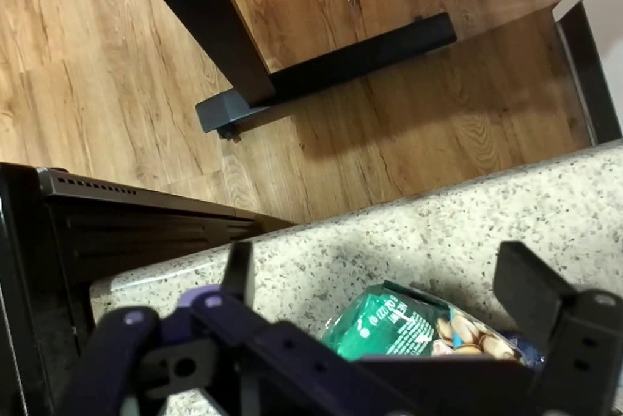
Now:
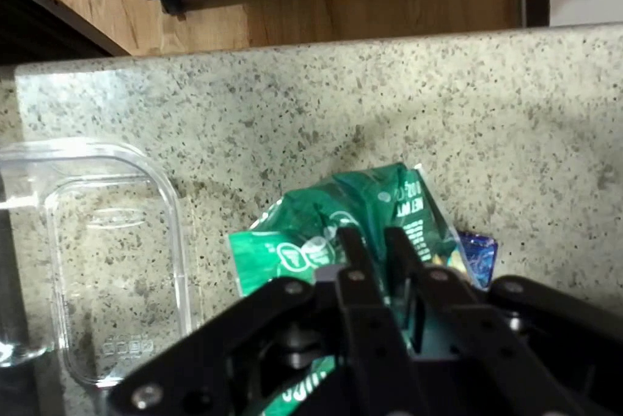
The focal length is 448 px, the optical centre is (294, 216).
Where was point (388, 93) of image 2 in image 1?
[455, 244]
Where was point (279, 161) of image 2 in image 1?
hidden
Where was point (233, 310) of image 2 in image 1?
on the gripper
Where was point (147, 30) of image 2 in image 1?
[209, 158]
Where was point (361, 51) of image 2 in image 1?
[419, 209]
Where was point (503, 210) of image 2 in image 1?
hidden
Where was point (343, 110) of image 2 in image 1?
[413, 267]
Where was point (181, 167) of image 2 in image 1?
hidden
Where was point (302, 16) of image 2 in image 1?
[347, 113]
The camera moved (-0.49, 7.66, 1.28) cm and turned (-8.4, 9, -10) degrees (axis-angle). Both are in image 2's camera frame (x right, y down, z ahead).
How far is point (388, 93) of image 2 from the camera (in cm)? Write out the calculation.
Same point in image 1: (455, 244)
Lens distortion: small
Without the rotation = (455, 244) rotated by (8.4, -9, 10) degrees = (378, 199)
Shift in y = 199 - 93 = 106 px
Pixels from centre = 199 - 216 = -17 px
Depth = (focal length * move down - pixels from centre * move ahead) / shift = (448 * 7.66 - (-17) * 1.28) / 106 = (3431.68 - (-21.76)) / 106 = 3453.44 / 106 = 32.6 cm
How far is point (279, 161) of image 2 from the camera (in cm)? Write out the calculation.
Same point in image 1: hidden, so can't triangulate
Depth ~ 33.1 cm
